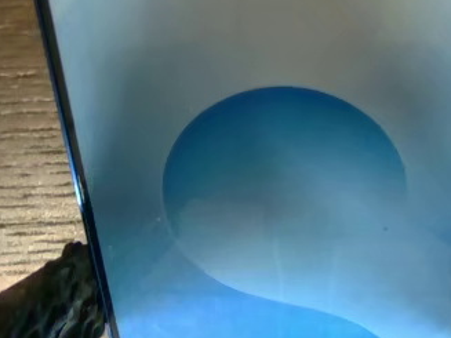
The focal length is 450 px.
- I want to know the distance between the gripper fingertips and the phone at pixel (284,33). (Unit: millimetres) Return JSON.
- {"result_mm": 53}
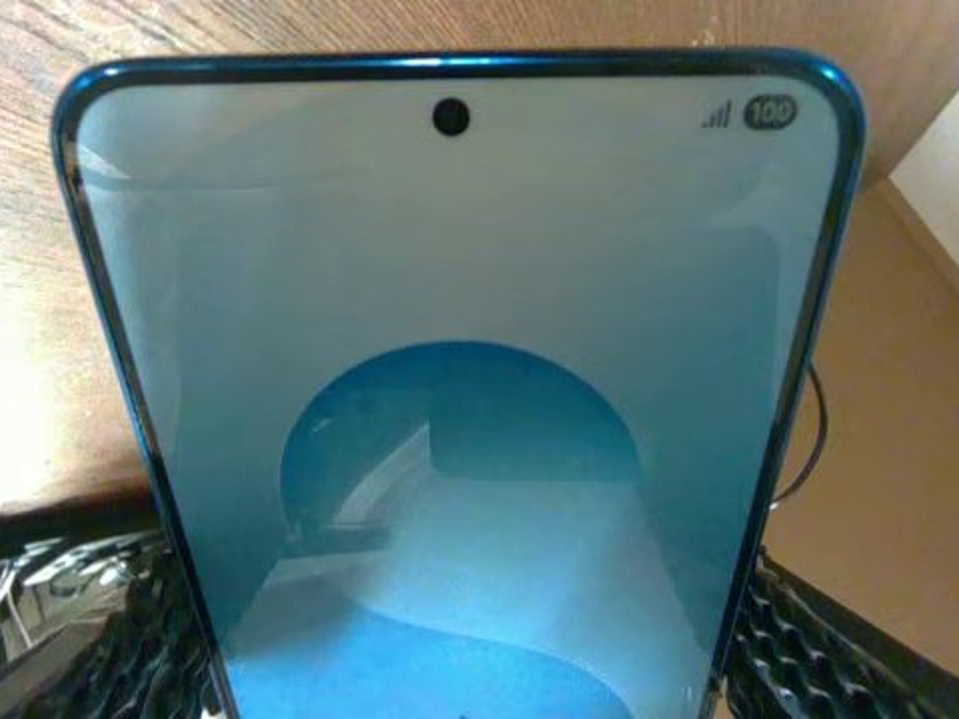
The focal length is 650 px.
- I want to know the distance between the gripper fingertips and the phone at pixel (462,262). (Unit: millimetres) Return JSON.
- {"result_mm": 52}
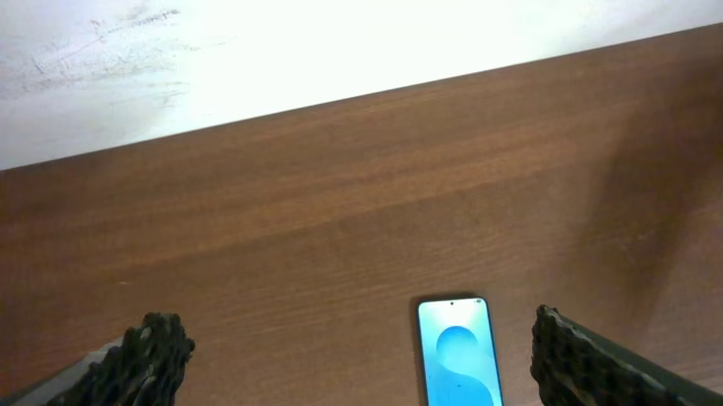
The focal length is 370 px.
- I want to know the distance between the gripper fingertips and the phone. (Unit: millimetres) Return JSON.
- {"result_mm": 315}
